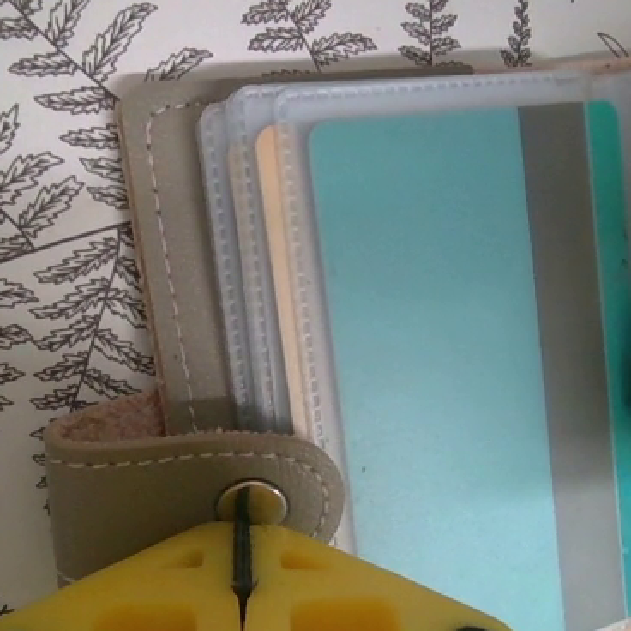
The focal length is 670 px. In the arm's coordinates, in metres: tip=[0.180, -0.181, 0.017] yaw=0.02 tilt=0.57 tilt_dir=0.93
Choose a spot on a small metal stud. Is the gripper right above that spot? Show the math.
Small metal stud: at (258, 499)
Where the gripper would land: (224, 543)
Offset right in the image ≈ 0.000 m
Offset up in the image ≈ 0.010 m
Image right, in the arm's axes = (cos(yaw), sin(yaw)) = (cos(0.02), sin(0.02)) = (1.000, 0.020)
Image up, in the arm's axes = (-sin(yaw), cos(yaw)) = (-0.020, 1.000)
Move = offset right * image right + offset up * image up = 0.000 * (1.000, 0.020) + 0.010 * (-0.020, 1.000) = (0.000, 0.010) m
Goal = tip + move = (0.180, -0.181) + (0.000, 0.010) = (0.180, -0.171) m
Distance to move = sqrt(0.000^2 + 0.010^2) = 0.010 m
Lined up (within 0.02 m)? 0.010 < 0.02, so yes
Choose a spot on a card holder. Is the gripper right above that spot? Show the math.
Card holder: at (172, 246)
Where the gripper would land: (224, 543)
Offset right in the image ≈ -0.007 m
Offset up in the image ≈ 0.044 m
Image right, in the arm's axes = (cos(yaw), sin(yaw)) = (cos(0.02), sin(0.02)) = (1.000, 0.020)
Image up, in the arm's axes = (-sin(yaw), cos(yaw)) = (-0.020, 1.000)
Move = offset right * image right + offset up * image up = -0.007 * (1.000, 0.020) + 0.044 * (-0.020, 1.000) = (-0.008, 0.044) m
Goal = tip + move = (0.180, -0.181) + (-0.008, 0.044) = (0.172, -0.137) m
Distance to move = sqrt((-0.008)^2 + 0.044^2) = 0.045 m
Lined up (within 0.02 m)? 0.045 >= 0.02, so no
